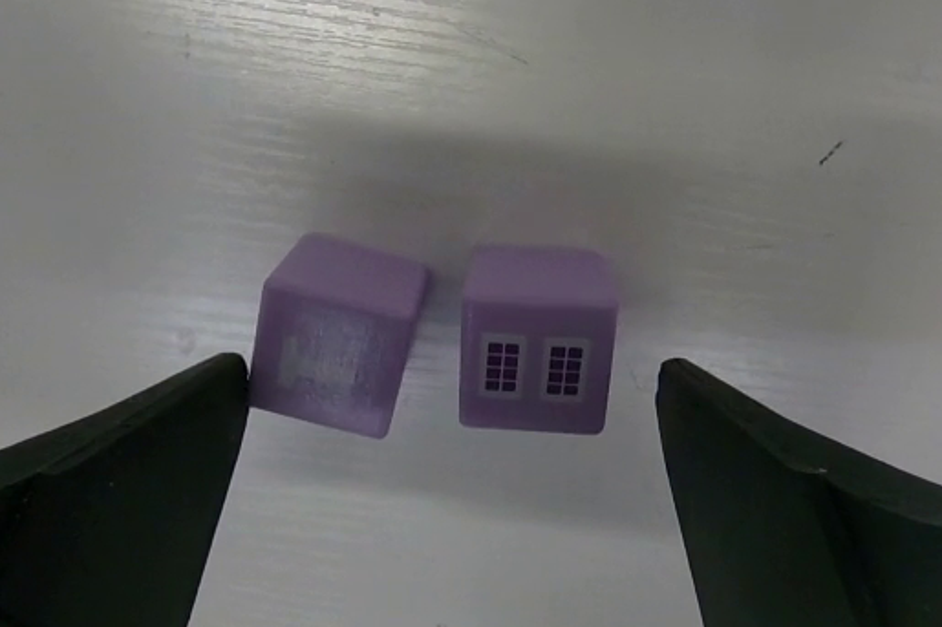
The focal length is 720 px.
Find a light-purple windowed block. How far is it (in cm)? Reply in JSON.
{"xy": [341, 302], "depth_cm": 13.6}
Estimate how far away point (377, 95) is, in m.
0.15
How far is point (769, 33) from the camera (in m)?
0.14
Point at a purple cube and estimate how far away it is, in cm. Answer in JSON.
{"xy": [540, 313], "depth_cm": 13.6}
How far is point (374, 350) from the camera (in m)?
0.14
